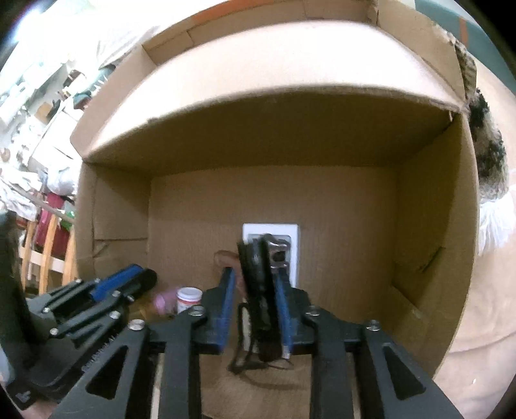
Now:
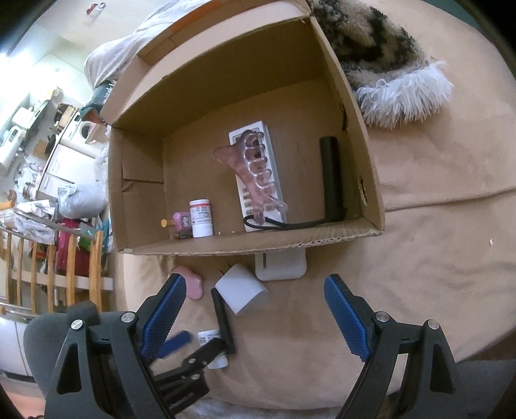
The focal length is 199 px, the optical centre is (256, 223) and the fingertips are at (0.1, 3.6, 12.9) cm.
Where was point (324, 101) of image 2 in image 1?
[389, 204]
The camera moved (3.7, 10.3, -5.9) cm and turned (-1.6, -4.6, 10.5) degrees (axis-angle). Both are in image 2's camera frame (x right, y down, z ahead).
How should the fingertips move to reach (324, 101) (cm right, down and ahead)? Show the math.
Same point in image 1: (389, 204)
Lens distortion: large, but it has little effect on this depth
With the camera's turn undone = (389, 204) rotated by (1.6, 4.6, -10.5) degrees = (407, 170)
Shift in x = 407 - 324 = 83 px
Pixels from centre = 407 - 256 = 151 px
Depth = (focal length × move right - pixels from centre × move ahead) / shift = (199 × 3.7 - 151 × (-5.9)) / 83 = (736.3 - (-890.9)) / 83 = 1627.2 / 83 = 19.6 cm
Right of the camera ≈ 8.1 cm
Down from the camera ≈ -14.6 cm
From the fingertips = (right, down, depth) - fingertips = (8.1, -14.6, 19.6) - (0.1, 3.6, 12.9) = (8.0, -18.2, 6.7) cm
Is that point where the fingertips would close? no
